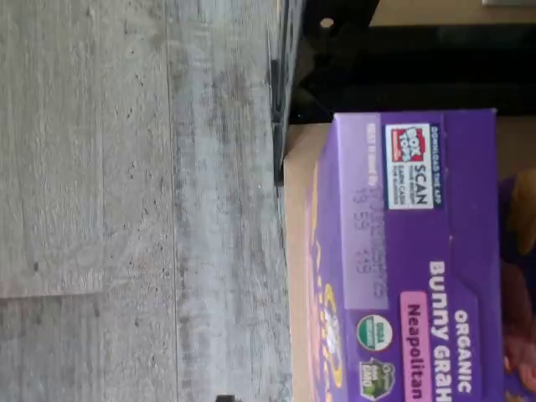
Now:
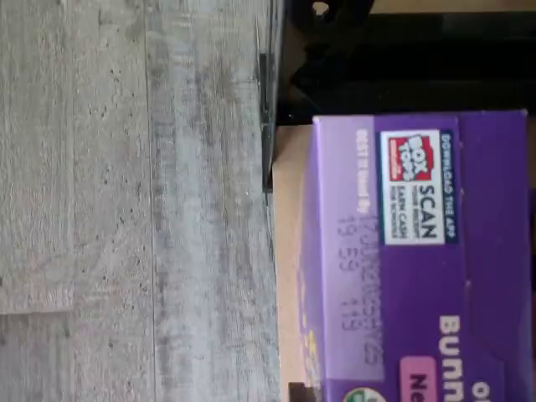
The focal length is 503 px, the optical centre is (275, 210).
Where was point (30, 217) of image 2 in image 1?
[63, 208]
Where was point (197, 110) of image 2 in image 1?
[214, 111]
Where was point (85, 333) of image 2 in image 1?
[114, 313]
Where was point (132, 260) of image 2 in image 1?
[156, 247]
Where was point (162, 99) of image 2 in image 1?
[182, 101]
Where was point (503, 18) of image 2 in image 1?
[487, 29]
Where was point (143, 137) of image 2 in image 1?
[165, 136]
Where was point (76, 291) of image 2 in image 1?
[105, 275]
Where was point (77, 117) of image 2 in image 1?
[105, 118]
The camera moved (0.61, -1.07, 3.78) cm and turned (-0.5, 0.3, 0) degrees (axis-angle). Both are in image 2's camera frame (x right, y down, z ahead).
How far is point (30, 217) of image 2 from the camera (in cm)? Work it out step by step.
In image 1: (63, 208)
Lens distortion: small
Corrected for the turn = (63, 208) rotated by (0.5, -0.3, 0) degrees = (60, 204)
Shift in x = 60 − 30 = 30 px
Pixels from centre = 60 − 275 = -215 px
Depth = (focal length × move right − pixels from centre × move ahead) ÷ shift = (503 × 0.61 − (-215) × 3.78) ÷ 30 = (306.83 − (-812.7)) ÷ 30 = 1119.53 ÷ 30 = 37.3 cm
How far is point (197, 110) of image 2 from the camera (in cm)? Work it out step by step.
In image 1: (214, 111)
Lens distortion: small
Corrected for the turn = (214, 111) rotated by (0.5, -0.3, 0) degrees = (211, 106)
Shift in x = 211 − 197 = 14 px
Pixels from centre = 211 − 275 = -64 px
Depth = (focal length × move right − pixels from centre × move ahead) ÷ shift = (503 × 0.61 − (-64) × 3.78) ÷ 14 = (306.83 − (-241.92)) ÷ 14 = 548.75 ÷ 14 = 39.2 cm
